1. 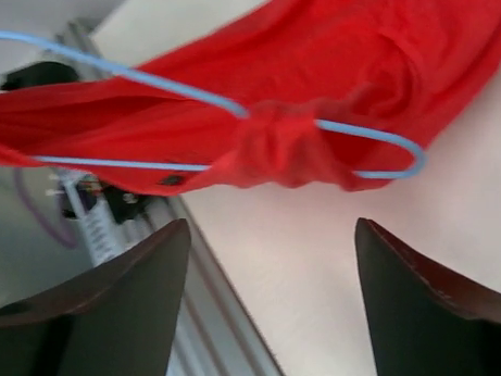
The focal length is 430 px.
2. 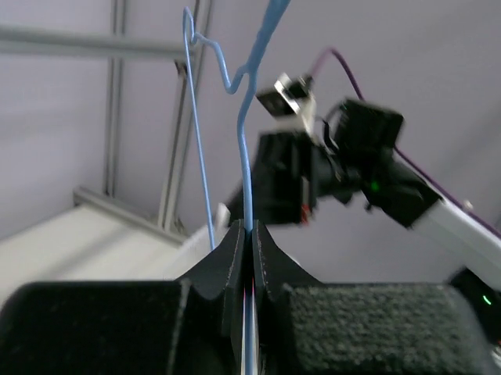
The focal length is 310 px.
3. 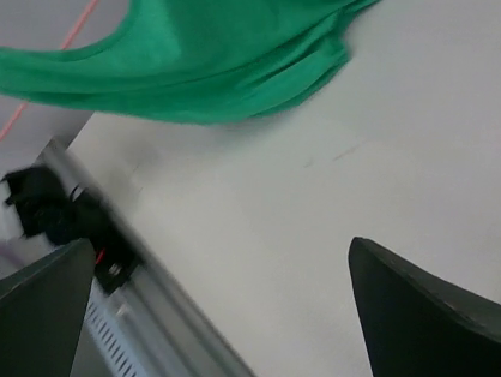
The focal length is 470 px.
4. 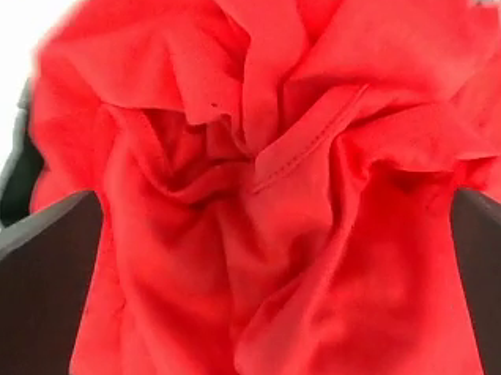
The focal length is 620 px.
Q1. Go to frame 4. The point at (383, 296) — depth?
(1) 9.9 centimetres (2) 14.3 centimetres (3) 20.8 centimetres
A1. 3

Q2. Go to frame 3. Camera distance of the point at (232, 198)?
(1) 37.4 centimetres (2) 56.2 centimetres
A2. 2

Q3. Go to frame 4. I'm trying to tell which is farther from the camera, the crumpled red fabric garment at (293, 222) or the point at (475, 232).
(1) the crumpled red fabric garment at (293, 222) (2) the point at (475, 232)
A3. 1

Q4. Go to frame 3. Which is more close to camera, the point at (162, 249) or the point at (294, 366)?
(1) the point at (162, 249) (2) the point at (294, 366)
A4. 2

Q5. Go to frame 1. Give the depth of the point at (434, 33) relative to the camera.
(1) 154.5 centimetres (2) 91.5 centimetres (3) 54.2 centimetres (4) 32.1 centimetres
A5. 4

